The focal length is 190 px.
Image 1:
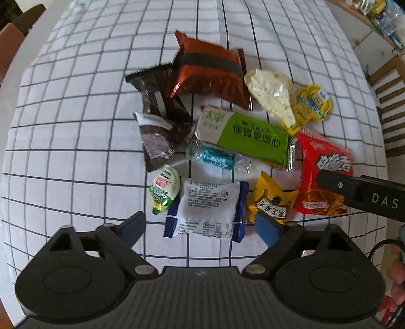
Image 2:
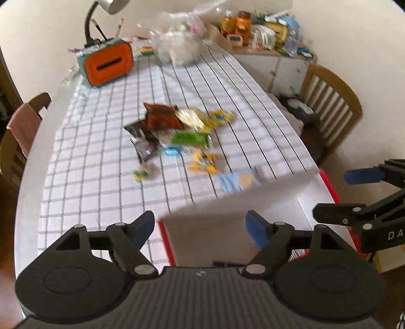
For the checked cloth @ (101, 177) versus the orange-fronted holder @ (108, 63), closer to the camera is the checked cloth.
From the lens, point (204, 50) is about seventy-seven centimetres away.
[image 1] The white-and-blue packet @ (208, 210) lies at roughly eighteen centimetres from the camera.
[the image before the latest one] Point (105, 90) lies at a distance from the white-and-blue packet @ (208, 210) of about nineteen centimetres.
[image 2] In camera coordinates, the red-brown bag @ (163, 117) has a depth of forty-two centimetres.
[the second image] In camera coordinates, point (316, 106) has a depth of ninety-six centimetres.
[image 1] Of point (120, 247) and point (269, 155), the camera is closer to point (120, 247).
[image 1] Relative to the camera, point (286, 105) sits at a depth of seventeen centimetres.
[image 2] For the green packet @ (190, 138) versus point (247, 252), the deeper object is the green packet @ (190, 138).
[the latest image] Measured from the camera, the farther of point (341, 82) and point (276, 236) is point (341, 82).
